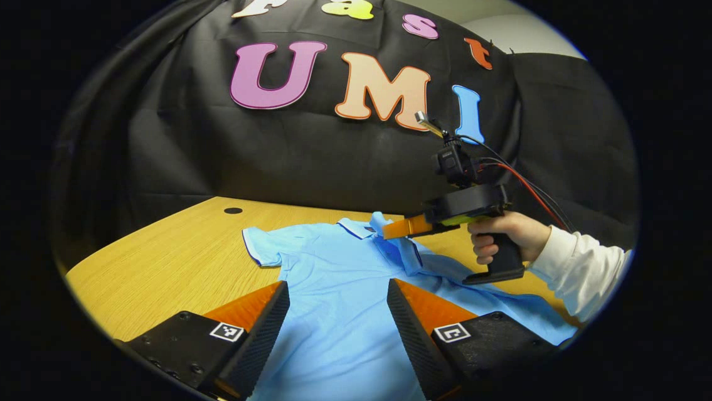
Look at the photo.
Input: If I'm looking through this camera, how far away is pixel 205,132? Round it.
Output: roughly 19 inches
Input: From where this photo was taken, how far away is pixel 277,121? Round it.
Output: roughly 21 inches
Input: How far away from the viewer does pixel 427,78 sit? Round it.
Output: roughly 22 inches
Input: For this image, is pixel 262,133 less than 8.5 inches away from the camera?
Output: no
